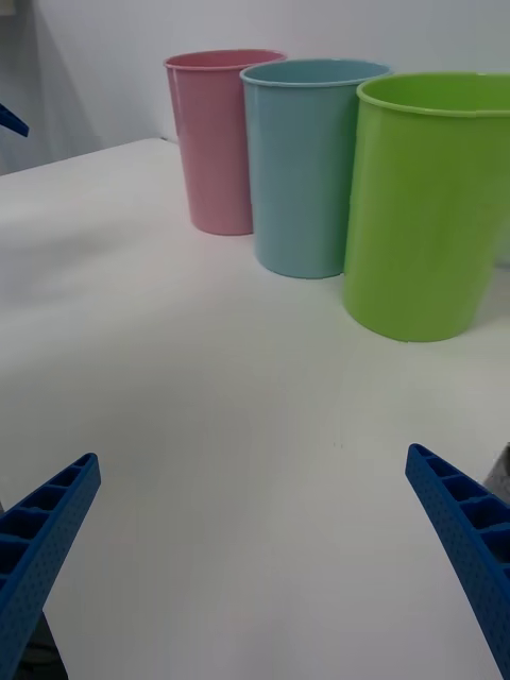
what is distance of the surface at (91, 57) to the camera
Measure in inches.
Roughly 45.2 inches.

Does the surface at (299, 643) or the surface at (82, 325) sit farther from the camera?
The surface at (82, 325).

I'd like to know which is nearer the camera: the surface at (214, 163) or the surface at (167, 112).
The surface at (214, 163).

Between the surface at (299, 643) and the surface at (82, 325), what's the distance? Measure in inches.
Roughly 15.1 inches.

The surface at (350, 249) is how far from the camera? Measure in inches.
Roughly 17.3 inches.

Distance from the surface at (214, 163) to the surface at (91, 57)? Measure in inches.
Roughly 35.1 inches.

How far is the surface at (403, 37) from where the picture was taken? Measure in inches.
Roughly 21.2 inches.

